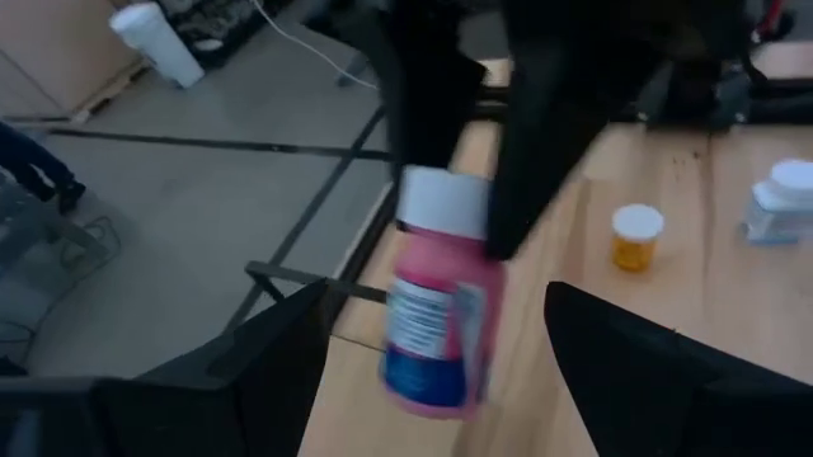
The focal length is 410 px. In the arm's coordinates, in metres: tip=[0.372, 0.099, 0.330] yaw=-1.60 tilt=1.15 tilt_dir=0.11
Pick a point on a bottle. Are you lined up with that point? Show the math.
Bottle: pixel (445, 302)
Where the gripper would land if it went straight down: (461, 337)
Error right in the image ≈ -0.002 m
Error up in the image ≈ 0.007 m
Image right, in the arm's axes = (cos(yaw), sin(yaw)) = (cos(-1.60), sin(-1.60)) = (-0.029, -1.000)
Image up, in the arm's axes = (-sin(yaw), cos(yaw)) = (1.000, -0.029)
Move = error right × image right + error up × image up = -0.002 × (-0.029, -1.000) + 0.007 × (1.000, -0.029) = (0.007, 0.002) m
New position = tip + move = (0.372, 0.099) + (0.007, 0.002) = (0.379, 0.101) m
Length of the move = √(0.007² + 0.002²) = 0.007 m
Lined up (within 0.02 m)? 0.007 < 0.02, so yes
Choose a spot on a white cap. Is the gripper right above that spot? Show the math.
White cap: pixel (445, 197)
Where the gripper would land if it went straight down: (461, 337)
Error right in the image ≈ 0.004 m
Error up in the image ≈ 0.027 m
Image right, in the arm's axes = (cos(yaw), sin(yaw)) = (cos(-1.60), sin(-1.60)) = (-0.029, -1.000)
Image up, in the arm's axes = (-sin(yaw), cos(yaw)) = (1.000, -0.029)
Move = error right × image right + error up × image up = 0.004 × (-0.029, -1.000) + 0.027 × (1.000, -0.029) = (0.027, -0.005) m
New position = tip + move = (0.372, 0.099) + (0.027, -0.005) = (0.399, 0.094) m
Length of the move = √(0.027² + (-0.005)²) = 0.027 m
Lined up (within 0.02 m)? 0.027 ≥ 0.02, so no
